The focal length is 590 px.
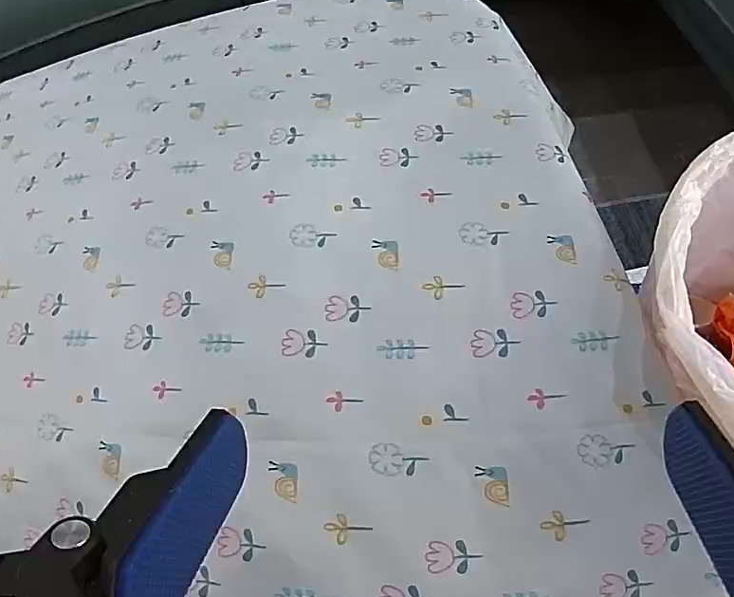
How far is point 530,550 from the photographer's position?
0.238 m

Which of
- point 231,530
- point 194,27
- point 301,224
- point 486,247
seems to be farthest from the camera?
point 194,27

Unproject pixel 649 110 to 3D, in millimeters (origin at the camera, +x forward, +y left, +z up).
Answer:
(939, -512, 341)

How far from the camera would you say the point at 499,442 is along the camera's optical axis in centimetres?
26.5

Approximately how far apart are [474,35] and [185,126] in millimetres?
231

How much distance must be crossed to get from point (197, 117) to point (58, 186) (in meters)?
0.121

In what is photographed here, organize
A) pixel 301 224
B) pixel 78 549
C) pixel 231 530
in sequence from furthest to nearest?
pixel 301 224
pixel 231 530
pixel 78 549

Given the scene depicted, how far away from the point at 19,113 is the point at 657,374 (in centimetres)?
54.6

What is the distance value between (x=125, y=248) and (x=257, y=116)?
131 millimetres

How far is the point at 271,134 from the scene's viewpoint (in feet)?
1.265

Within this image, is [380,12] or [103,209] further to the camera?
[380,12]

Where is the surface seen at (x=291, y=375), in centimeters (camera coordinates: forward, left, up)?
(29.7, 3.9, -3.9)

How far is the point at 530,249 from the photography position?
315 mm

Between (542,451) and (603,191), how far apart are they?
0.713 metres

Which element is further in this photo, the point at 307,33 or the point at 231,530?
the point at 307,33

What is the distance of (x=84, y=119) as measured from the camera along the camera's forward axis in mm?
428

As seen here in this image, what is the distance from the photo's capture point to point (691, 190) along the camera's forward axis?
28.3cm

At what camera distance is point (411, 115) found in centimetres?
37.7

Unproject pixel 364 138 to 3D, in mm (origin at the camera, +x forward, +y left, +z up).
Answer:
(371, 3, 104)

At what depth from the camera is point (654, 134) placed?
90.8 centimetres

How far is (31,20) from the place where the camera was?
2.470 feet

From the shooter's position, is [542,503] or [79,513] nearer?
[542,503]
